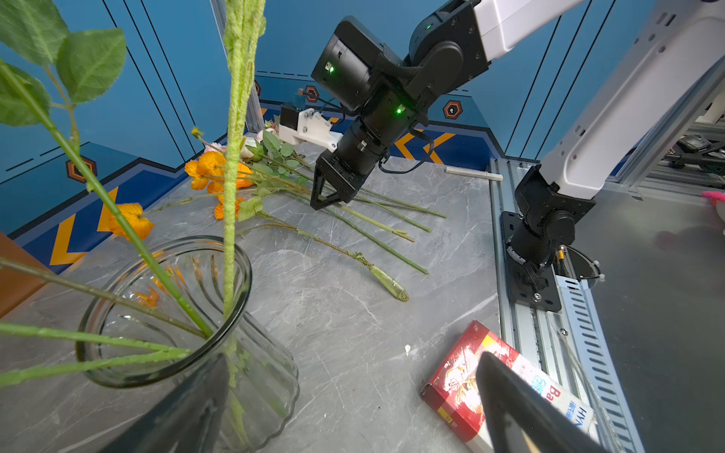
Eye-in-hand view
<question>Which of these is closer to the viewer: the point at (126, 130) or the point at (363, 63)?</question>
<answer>point at (363, 63)</answer>
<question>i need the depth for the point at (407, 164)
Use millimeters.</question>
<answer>663</answer>
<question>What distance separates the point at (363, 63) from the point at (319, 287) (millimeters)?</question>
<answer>303</answer>
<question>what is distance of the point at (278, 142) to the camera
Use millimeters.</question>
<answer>622</answer>
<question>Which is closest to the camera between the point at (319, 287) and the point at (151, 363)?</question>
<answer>point at (151, 363)</answer>
